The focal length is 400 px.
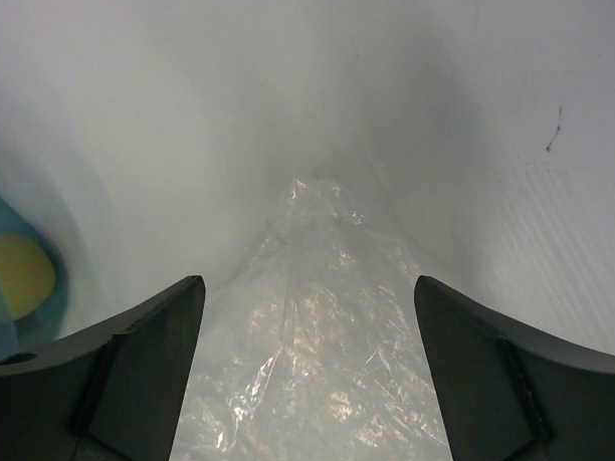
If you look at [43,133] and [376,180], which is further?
[43,133]

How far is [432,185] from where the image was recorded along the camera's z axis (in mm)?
223

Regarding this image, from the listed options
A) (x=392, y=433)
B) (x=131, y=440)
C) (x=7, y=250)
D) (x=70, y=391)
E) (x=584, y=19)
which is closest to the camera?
(x=70, y=391)

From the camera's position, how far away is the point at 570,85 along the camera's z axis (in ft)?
0.655

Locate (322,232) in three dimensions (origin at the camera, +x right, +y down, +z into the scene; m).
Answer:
(0.009, 0.001, 0.243)

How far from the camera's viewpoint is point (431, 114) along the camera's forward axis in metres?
0.219

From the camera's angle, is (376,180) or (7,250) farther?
(7,250)

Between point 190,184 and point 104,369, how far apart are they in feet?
0.651

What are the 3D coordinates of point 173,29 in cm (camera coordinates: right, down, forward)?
(-8.8, -13.2, 25.9)

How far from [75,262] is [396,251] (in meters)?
0.239

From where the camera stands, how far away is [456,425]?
11.0cm

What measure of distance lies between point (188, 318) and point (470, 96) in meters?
0.184

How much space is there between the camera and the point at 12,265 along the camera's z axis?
0.261 metres

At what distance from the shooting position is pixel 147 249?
280 millimetres

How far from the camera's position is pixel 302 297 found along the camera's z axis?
0.251 m

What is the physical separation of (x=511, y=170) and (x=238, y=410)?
232mm

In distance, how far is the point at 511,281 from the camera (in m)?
0.215

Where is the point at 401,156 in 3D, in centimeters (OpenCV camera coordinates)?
(5.4, -4.3, 22.6)

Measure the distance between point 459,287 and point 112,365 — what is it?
0.626 ft

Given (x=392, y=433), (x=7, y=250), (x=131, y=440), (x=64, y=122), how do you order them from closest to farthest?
(x=131, y=440) < (x=392, y=433) < (x=7, y=250) < (x=64, y=122)

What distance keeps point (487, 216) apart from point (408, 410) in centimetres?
12.6

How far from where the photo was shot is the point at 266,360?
0.861 ft

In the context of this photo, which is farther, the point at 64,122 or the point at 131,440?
the point at 64,122
